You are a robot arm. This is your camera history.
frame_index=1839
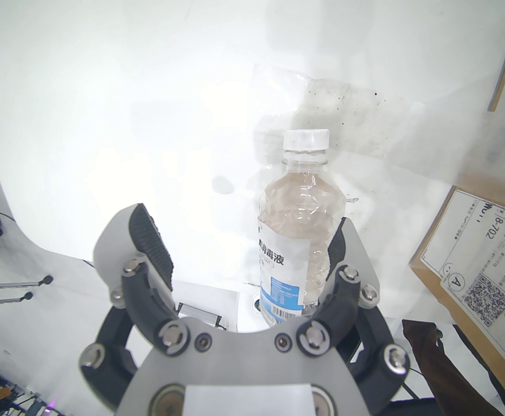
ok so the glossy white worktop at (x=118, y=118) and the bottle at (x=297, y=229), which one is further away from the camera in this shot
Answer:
the glossy white worktop
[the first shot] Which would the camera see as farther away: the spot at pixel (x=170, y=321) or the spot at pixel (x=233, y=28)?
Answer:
the spot at pixel (x=233, y=28)
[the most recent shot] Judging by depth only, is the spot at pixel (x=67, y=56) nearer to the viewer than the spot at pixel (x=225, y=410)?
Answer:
no
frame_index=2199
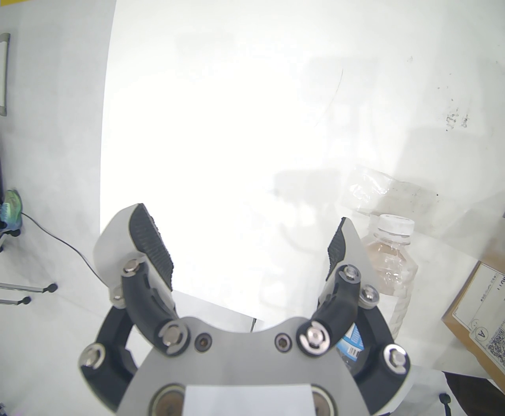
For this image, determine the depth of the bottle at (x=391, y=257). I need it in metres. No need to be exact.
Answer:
0.17 meters
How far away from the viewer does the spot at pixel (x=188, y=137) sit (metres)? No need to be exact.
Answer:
0.23 meters
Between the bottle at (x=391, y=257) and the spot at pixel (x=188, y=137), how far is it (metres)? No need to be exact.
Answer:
0.25 meters
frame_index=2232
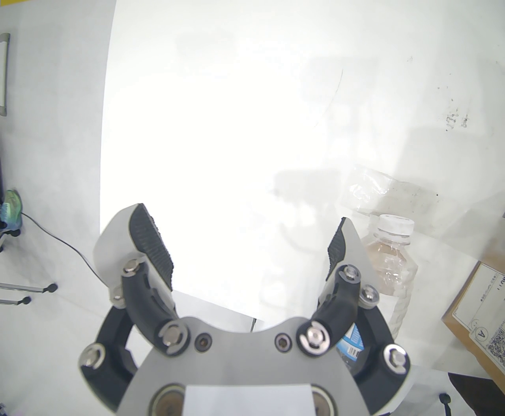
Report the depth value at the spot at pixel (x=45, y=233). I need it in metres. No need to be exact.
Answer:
1.17 meters
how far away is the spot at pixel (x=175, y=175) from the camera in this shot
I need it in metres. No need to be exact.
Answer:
0.24 meters
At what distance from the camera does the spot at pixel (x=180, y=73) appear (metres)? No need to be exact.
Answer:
0.21 meters
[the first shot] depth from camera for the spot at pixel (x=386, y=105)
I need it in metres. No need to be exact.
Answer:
0.14 meters
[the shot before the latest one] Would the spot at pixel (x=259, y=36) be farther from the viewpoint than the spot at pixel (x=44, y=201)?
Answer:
no
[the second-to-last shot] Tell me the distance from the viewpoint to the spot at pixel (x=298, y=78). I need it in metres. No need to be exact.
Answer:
0.19 meters
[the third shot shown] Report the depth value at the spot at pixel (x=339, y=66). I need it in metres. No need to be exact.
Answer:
0.18 meters
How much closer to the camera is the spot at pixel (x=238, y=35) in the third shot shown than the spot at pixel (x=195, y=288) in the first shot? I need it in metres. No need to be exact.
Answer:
0.93 meters
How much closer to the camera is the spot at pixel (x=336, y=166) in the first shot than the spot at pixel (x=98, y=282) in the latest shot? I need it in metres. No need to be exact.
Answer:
1.00 meters
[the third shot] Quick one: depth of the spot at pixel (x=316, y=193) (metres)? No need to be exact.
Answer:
0.22 meters
